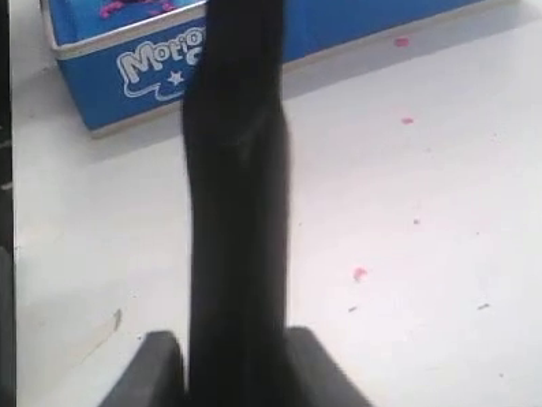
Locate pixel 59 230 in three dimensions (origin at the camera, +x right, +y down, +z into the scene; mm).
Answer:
(-151, 19, 470)

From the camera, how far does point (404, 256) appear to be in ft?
1.445

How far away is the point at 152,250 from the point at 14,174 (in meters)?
0.141

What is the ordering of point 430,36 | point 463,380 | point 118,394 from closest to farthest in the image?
point 118,394, point 463,380, point 430,36

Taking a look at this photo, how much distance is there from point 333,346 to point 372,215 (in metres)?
0.102

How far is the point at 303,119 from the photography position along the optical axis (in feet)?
1.726

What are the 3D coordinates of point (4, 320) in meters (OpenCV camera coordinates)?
(-0.170, 0.075, 0.419)

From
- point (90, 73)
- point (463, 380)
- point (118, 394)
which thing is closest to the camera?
point (118, 394)

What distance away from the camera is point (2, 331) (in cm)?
41.3

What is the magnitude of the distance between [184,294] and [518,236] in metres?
0.215

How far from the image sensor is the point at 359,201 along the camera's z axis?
1.543 feet

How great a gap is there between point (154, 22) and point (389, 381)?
278mm

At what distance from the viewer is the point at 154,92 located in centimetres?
50.3

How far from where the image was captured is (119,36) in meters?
0.458

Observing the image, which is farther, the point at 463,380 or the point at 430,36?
the point at 430,36

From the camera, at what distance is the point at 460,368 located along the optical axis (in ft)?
1.281

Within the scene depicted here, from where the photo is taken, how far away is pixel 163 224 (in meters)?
0.468

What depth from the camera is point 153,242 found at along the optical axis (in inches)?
18.04

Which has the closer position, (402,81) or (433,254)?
(433,254)

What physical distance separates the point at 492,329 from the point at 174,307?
190 mm

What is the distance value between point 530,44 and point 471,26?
49mm

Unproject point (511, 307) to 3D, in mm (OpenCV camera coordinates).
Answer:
(141, 62, 414)
